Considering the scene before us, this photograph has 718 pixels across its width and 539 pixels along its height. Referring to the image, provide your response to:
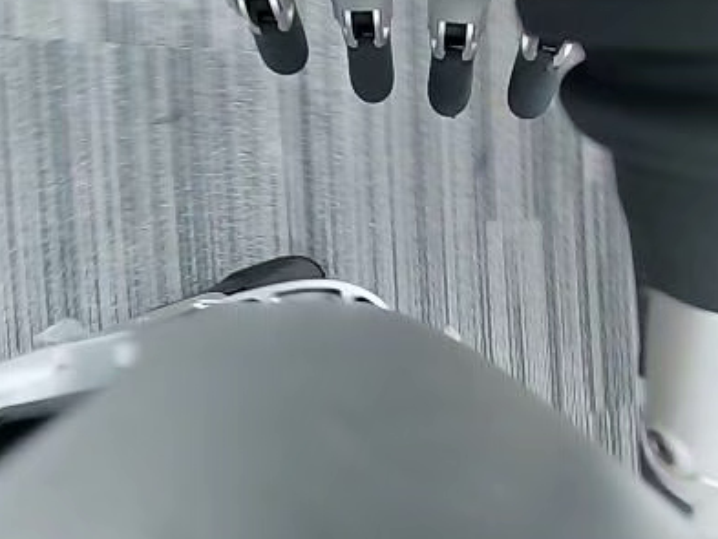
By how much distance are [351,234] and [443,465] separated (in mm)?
495

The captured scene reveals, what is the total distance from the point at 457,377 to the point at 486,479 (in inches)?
2.25

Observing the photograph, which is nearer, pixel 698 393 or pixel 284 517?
pixel 698 393

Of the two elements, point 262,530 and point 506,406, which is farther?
point 506,406

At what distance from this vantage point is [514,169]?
66.4 cm

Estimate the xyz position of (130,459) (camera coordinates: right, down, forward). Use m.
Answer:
(-0.057, 0.048, 0.152)

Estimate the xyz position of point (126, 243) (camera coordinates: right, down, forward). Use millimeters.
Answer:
(-222, -25, 575)

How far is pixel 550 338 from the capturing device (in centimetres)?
68.3

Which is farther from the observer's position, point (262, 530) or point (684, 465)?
point (262, 530)

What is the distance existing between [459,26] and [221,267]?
0.478 metres

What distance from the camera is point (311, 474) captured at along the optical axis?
0.141 m

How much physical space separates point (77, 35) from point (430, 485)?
22.74 inches

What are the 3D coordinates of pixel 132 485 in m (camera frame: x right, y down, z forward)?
(-0.054, 0.052, 0.146)

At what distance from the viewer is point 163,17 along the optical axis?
0.577 m

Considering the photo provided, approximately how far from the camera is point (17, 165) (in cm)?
55.2

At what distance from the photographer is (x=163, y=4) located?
0.576m

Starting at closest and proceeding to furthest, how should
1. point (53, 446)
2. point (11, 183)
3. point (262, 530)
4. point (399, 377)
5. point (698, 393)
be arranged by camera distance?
point (698, 393) < point (262, 530) < point (53, 446) < point (399, 377) < point (11, 183)

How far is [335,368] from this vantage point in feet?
0.608

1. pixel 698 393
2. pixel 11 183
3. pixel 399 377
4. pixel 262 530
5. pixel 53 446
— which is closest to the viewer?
pixel 698 393

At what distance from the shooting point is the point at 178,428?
0.163 meters

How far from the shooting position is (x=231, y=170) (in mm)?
596

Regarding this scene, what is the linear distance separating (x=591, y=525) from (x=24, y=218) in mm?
571

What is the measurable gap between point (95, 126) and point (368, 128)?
10.45 inches
